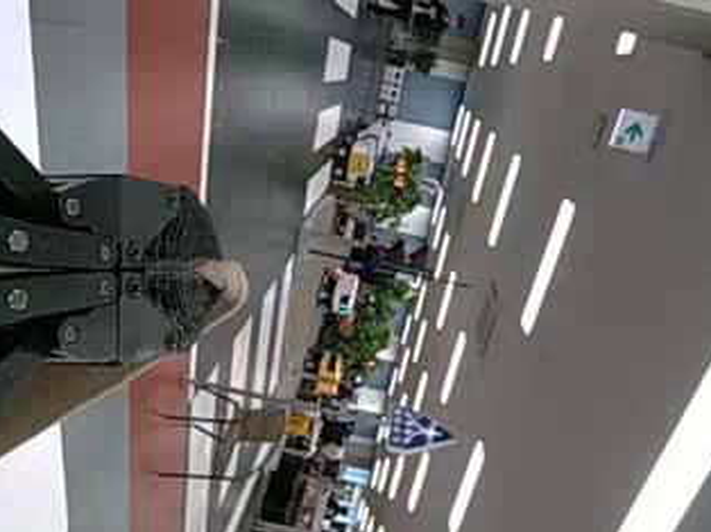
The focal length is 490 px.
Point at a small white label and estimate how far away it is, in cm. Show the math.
Pixel: (637, 125)
Opposite edges: (613, 126), (653, 136)
Span in the image = √((653 − 613)² + (136 − 126)²) = 41 px
True span ≈ 23.8 cm
Distance from the camera = focal length × true span / span in the image = 490 × 23.8 / 41 = 284.4 cm
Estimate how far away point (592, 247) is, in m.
3.559
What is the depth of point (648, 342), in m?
2.600
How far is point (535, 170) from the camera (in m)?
5.483
